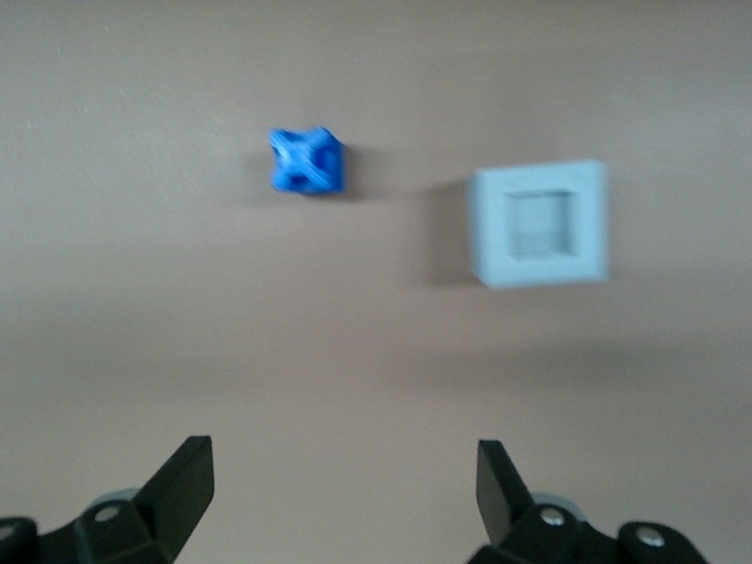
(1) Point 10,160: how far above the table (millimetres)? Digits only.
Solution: 0
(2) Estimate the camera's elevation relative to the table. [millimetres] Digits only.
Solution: 424
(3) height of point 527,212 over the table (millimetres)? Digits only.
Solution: 42
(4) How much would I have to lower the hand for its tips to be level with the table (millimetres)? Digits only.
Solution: 280
